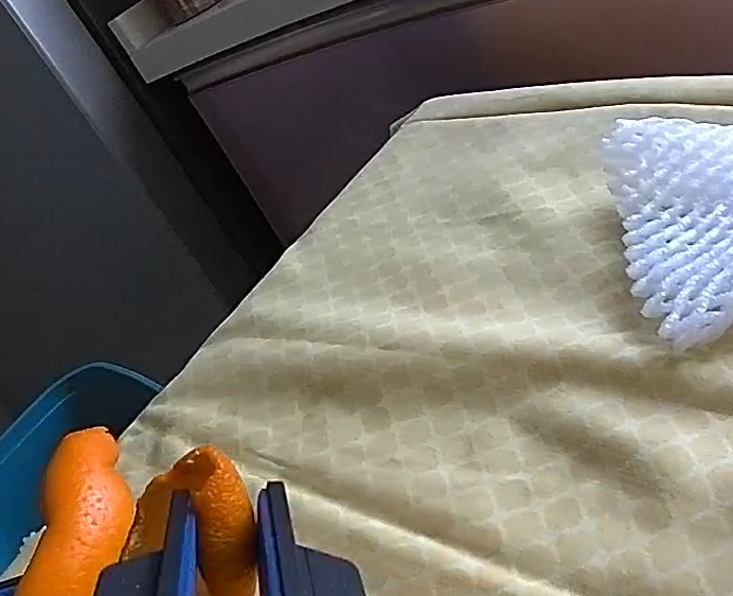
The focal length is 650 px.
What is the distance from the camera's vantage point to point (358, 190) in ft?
1.144

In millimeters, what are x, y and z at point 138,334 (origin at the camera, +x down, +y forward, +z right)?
(52, 899, -329)

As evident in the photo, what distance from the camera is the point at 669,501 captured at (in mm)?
155

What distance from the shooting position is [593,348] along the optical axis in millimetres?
202

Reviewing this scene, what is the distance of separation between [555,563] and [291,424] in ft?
0.376

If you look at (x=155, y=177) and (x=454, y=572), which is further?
(x=155, y=177)

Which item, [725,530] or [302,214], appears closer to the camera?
[725,530]

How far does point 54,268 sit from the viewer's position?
0.854 meters

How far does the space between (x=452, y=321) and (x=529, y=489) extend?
7.8 centimetres

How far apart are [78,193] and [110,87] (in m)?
0.145

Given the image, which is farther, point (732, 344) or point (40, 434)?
point (40, 434)

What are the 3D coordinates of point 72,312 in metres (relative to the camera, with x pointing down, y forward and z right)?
(0.018, 0.929, -0.450)

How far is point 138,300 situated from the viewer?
2.757 feet

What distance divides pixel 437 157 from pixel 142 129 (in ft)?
1.511

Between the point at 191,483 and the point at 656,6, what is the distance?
50.4 centimetres

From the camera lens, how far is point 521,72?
0.534 meters

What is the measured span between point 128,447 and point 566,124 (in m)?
0.258

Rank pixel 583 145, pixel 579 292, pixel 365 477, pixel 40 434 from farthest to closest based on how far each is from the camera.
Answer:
1. pixel 40 434
2. pixel 583 145
3. pixel 579 292
4. pixel 365 477

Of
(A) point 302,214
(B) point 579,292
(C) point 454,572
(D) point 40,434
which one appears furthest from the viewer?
(A) point 302,214

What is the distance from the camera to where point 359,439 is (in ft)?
0.717

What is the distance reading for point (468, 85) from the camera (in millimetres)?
562

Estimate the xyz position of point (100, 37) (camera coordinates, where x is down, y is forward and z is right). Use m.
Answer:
(-0.295, 0.636, -0.279)

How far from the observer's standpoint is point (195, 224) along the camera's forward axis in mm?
743
